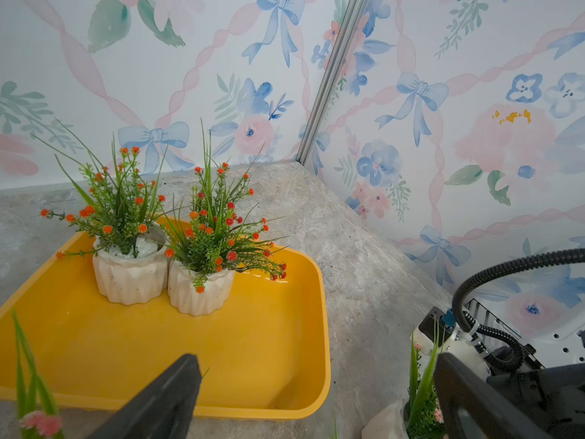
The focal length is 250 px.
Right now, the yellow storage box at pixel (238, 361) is 30 centimetres from the gripper tips.
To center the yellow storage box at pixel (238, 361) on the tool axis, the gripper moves 11 centimetres to the left and 23 centimetres down.
